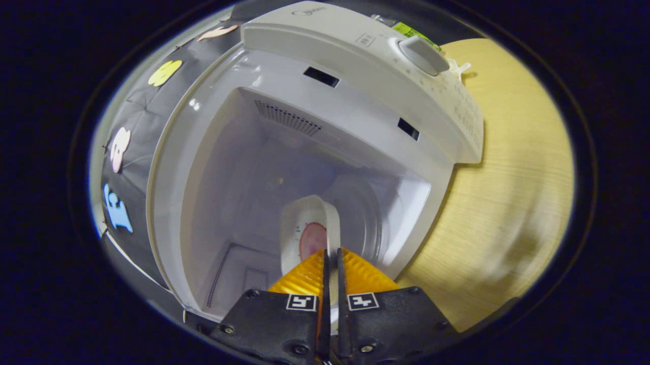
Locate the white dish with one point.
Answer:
[310, 228]

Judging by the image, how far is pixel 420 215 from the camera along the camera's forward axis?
133 mm

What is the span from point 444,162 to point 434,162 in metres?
0.018

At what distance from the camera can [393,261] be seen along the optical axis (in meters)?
0.141

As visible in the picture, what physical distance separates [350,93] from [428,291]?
8.88 inches

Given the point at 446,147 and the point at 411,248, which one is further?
the point at 411,248

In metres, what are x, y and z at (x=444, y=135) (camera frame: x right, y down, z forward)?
(0.104, -0.052, 0.109)

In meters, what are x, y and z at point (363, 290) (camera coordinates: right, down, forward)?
(0.021, 0.069, 0.074)

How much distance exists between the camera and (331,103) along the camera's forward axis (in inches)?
3.68

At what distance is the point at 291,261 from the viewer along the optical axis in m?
0.184

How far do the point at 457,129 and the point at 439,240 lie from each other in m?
0.130

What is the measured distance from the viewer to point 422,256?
0.478 feet

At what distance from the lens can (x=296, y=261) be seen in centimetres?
18.2

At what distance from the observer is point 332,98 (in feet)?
0.303

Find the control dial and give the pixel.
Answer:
(421, 48)

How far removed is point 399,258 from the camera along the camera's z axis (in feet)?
0.467

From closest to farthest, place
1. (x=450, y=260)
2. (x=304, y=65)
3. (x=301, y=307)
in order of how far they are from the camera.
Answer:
(x=301, y=307) → (x=304, y=65) → (x=450, y=260)

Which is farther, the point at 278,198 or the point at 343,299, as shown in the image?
the point at 278,198

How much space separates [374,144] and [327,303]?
118 mm
